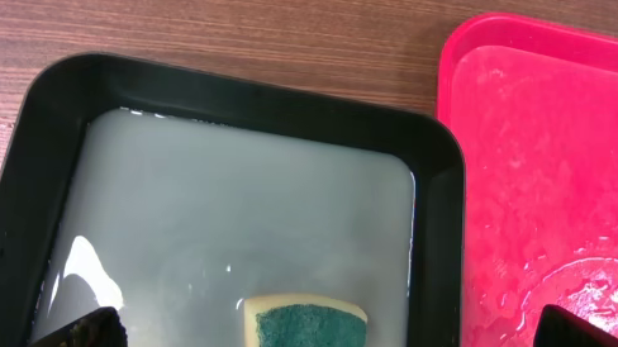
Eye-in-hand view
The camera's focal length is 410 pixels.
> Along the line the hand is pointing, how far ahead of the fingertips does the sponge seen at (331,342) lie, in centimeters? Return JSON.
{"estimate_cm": 5.2}
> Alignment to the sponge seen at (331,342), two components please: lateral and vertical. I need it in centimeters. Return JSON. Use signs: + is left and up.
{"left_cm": -0.1, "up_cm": -6.1}
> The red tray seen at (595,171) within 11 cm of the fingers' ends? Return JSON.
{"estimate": false}
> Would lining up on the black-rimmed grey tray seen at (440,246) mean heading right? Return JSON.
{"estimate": true}
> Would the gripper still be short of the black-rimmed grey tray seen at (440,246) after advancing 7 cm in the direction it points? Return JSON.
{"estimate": true}
